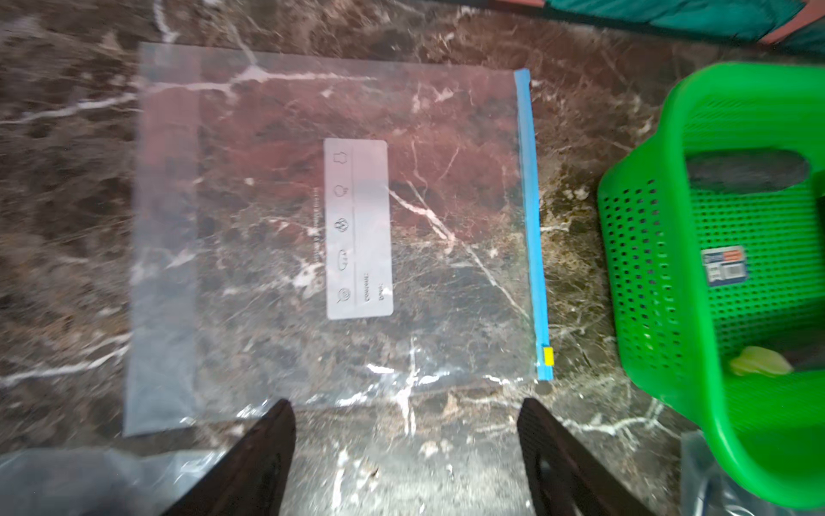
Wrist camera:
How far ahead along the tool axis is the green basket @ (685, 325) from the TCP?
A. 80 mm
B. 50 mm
A
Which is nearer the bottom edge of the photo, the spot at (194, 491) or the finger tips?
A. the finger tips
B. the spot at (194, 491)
B
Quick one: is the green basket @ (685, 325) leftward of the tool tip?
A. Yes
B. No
B
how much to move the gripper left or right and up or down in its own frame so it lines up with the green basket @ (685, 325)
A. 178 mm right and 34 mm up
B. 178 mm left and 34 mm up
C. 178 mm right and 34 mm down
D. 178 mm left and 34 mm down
C
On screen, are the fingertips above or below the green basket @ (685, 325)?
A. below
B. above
A
